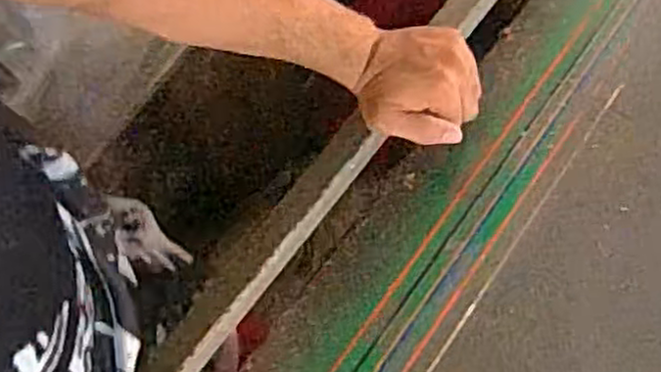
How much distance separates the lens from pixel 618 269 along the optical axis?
0.559 metres

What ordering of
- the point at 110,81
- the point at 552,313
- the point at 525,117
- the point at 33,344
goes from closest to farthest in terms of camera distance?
the point at 33,344 → the point at 552,313 → the point at 525,117 → the point at 110,81

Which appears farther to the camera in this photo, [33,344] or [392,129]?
[392,129]

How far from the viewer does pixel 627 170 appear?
59.5cm

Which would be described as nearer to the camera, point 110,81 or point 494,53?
point 494,53

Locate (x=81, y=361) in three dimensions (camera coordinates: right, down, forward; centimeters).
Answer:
(-13.6, 9.9, 41.7)

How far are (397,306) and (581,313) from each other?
5.93 inches

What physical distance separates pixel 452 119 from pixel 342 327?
0.193 m

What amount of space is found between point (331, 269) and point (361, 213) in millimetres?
57

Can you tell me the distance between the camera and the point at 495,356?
541 mm

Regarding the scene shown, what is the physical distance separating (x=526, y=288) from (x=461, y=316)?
0.196 ft

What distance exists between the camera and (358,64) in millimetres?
604

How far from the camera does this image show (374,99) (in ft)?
1.927

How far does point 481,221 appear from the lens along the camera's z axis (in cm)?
59.0

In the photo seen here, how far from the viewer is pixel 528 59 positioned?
2.149 ft

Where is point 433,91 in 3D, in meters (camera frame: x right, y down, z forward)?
(0.085, -0.077, 0.575)

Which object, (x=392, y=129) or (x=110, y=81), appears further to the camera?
(x=110, y=81)

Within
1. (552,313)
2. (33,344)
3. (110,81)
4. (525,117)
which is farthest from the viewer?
(110,81)

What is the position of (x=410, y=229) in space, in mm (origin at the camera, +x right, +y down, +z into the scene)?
(69, 37, 600)

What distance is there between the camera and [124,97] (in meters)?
0.809

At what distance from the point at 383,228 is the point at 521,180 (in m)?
0.127

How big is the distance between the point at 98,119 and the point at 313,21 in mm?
324

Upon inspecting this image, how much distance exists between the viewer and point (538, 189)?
1.963 feet
